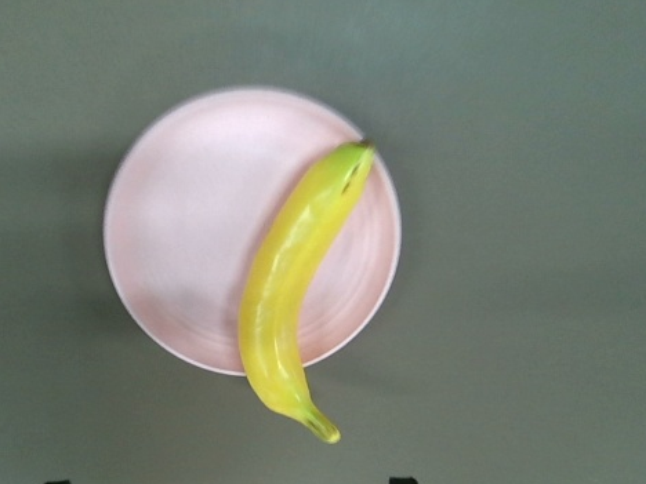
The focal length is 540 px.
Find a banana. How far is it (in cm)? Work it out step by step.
Pixel: (311, 219)
Endpoints: (284, 414), (315, 163)
Span in the image = √((315 − 284)² + (414 − 163)²) = 253 px
Real span ≈ 17.0 cm
Depth = focal length × real span / span in the image = 540 × 17.0 / 253 = 36.3 cm
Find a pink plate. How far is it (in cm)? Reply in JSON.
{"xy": [200, 188], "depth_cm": 36.2}
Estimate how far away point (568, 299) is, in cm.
40.2
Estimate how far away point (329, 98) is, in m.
0.350
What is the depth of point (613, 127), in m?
0.358
